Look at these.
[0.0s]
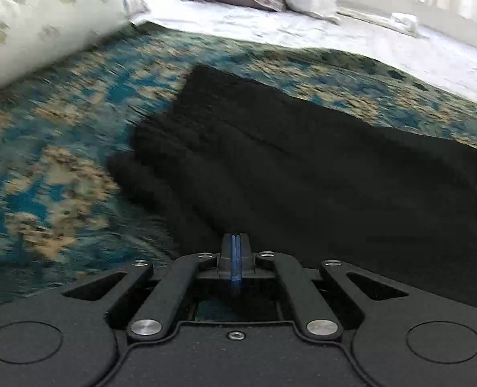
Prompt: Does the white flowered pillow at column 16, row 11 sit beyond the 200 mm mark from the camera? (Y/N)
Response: Y

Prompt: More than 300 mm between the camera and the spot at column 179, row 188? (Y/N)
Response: N

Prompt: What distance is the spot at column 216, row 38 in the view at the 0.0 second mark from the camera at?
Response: ~545 mm

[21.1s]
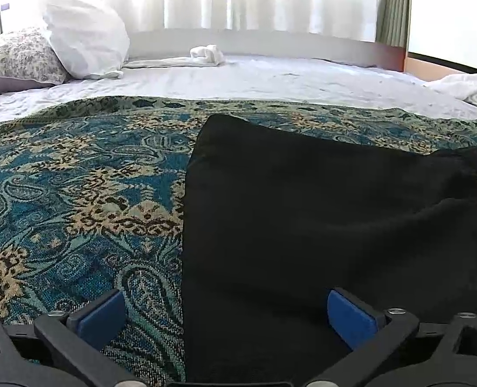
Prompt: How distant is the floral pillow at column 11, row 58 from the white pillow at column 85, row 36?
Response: ~266 mm

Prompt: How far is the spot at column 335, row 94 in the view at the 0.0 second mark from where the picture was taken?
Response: ~377 mm

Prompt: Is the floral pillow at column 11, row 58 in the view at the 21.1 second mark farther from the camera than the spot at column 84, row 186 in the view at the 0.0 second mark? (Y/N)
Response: Y

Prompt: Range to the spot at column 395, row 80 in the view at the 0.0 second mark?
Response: ~448 mm

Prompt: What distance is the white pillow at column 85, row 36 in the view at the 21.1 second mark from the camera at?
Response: ~858 mm

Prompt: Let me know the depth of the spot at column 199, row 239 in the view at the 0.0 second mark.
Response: ~183 mm

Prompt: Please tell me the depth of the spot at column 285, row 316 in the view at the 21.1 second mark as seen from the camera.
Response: ~142 mm

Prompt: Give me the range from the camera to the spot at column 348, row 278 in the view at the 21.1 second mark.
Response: ~171 mm

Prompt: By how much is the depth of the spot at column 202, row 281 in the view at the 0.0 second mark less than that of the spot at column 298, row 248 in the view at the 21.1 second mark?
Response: 95 mm

